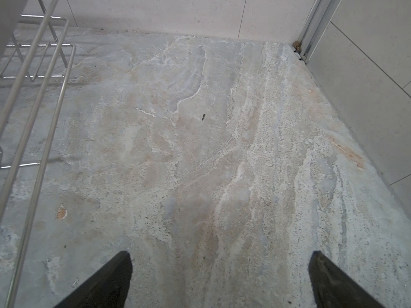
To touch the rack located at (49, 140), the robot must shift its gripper 16cm to the left, 2cm up and 11cm forward.
